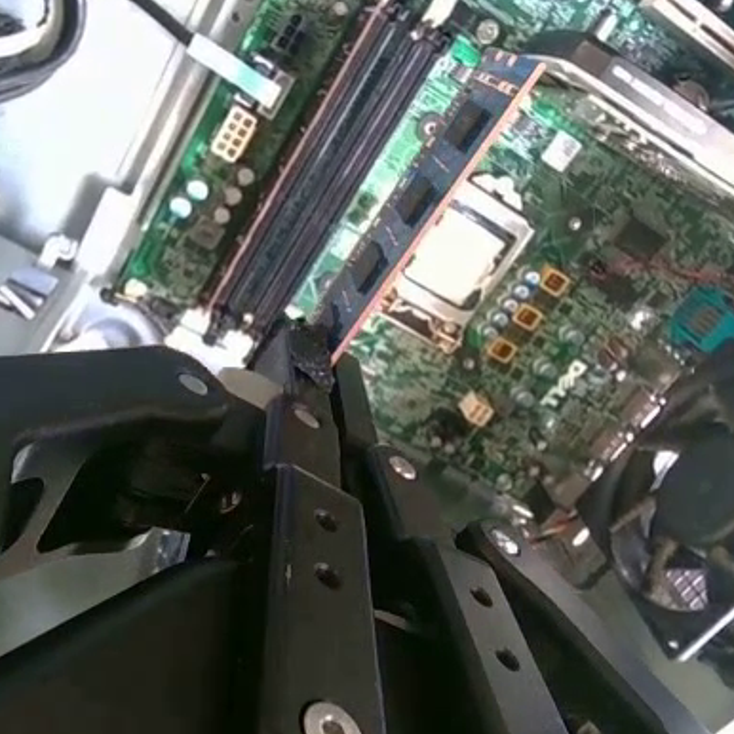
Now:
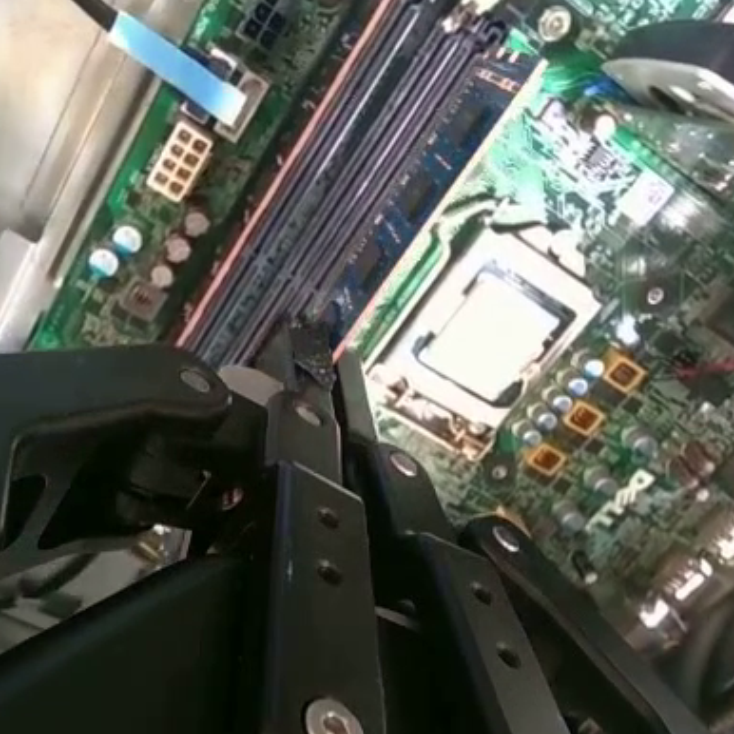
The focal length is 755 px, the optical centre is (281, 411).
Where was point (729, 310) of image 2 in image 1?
[629, 233]
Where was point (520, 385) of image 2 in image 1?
[479, 293]
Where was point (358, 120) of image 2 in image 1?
[355, 102]
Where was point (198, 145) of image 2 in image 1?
[247, 122]
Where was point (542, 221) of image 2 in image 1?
[488, 170]
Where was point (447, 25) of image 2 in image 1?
[414, 35]
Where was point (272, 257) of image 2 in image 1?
[298, 201]
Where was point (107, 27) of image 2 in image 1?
[186, 42]
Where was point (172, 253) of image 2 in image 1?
[228, 199]
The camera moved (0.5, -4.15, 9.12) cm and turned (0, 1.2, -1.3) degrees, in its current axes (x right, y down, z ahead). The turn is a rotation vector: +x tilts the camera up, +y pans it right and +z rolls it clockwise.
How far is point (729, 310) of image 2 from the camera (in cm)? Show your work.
Same point in image 1: (629, 233)
Lens distortion: small
Without the rotation = (629, 233) rotated by (0, -1.2, 1.3) degrees = (614, 242)
Shift in x = 614 - 729 = -115 px
Pixels from centre = 614 - 281 = 333 px
Depth = (focal length * move right - pixels from centre * move ahead) / shift = (755 * 0.5 - 333 * 9.12) / (-115) = (377.5 - 3036.96) / (-115) = -2659.46 / (-115) = 23.1 cm
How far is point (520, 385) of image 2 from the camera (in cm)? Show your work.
Same point in image 1: (479, 293)
Lens distortion: small
Without the rotation = (479, 293) rotated by (0, -1.2, 1.3) degrees = (465, 298)
Shift in y = 298 - 385 = -87 px
Pixels from centre = 298 - 411 = -113 px
Depth = (focal length * move down - pixels from centre * move ahead) / shift = (755 * (-4.15) - (-113) * 9.12) / (-87) = (-3133.25 - (-1030.56)) / (-87) = -2102.69 / (-87) = 24.2 cm
